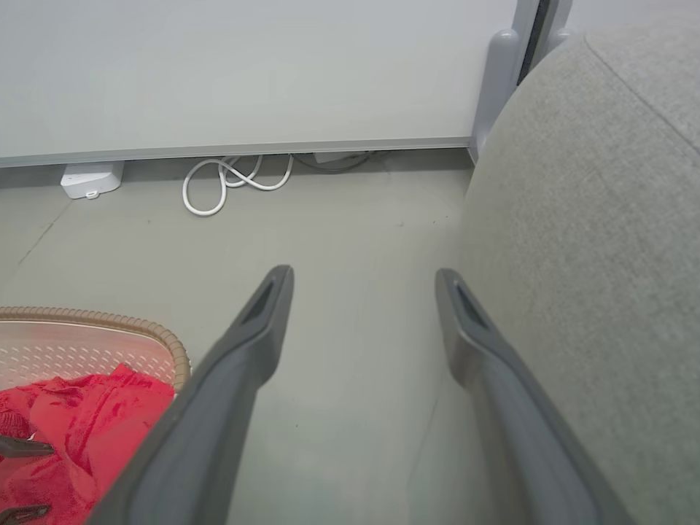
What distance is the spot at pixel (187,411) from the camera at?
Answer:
~0.064 m.
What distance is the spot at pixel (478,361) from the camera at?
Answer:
~0.073 m.
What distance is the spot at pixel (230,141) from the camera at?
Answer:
~0.600 m.
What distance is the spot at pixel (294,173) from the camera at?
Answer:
~0.674 m.
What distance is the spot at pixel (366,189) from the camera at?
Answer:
~0.633 m.
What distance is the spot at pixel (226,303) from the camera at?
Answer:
~0.498 m.
